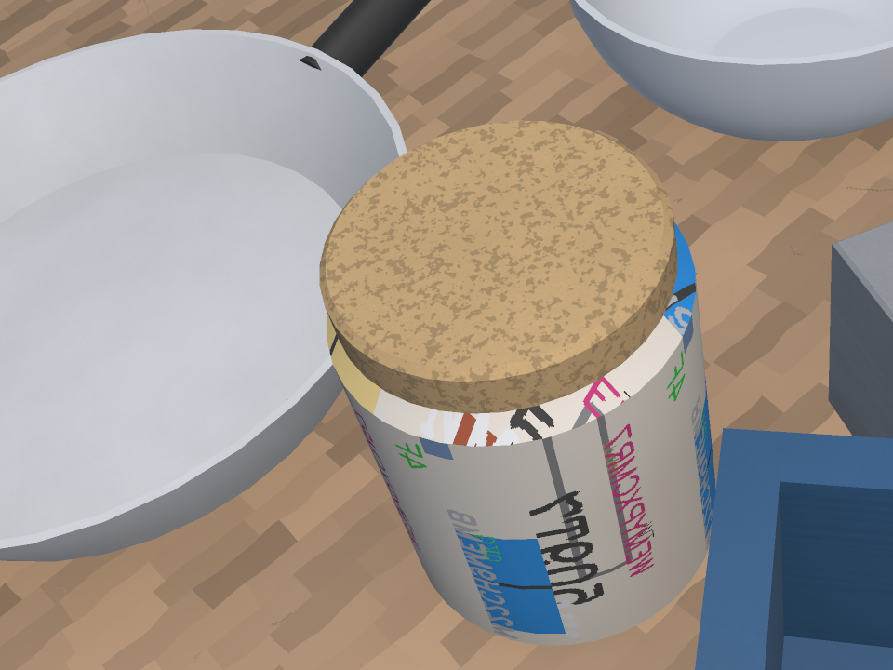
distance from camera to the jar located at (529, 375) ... 26 cm.
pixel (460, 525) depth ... 30 cm.
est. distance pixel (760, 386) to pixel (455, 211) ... 14 cm.
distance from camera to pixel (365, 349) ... 27 cm.
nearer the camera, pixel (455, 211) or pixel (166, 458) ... Pixel (455, 211).
